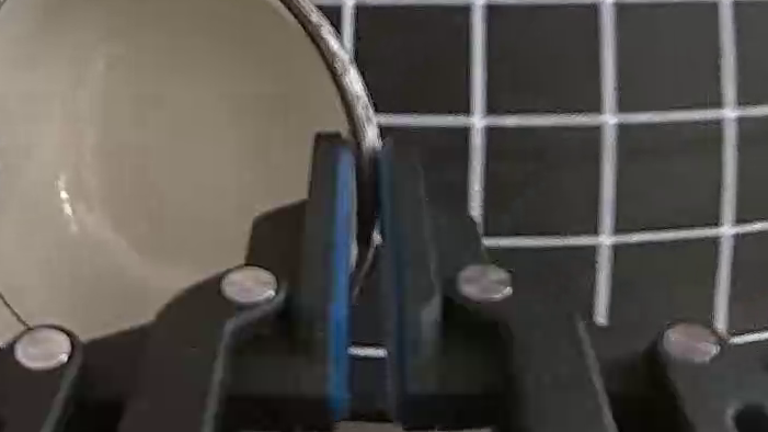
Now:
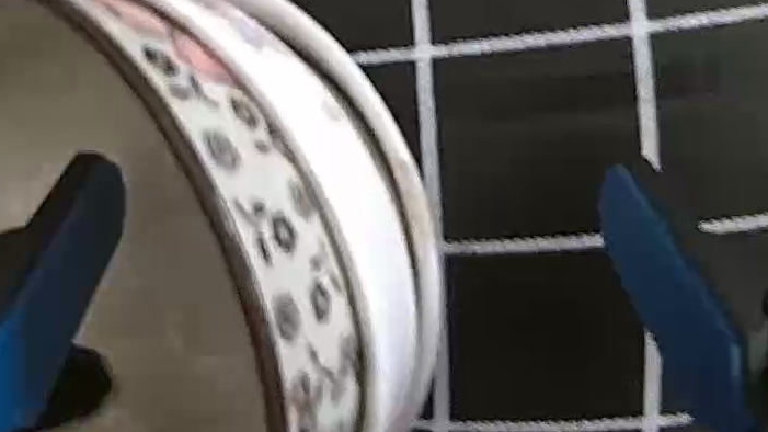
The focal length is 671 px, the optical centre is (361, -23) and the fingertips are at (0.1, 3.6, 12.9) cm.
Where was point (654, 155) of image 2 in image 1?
[473, 200]
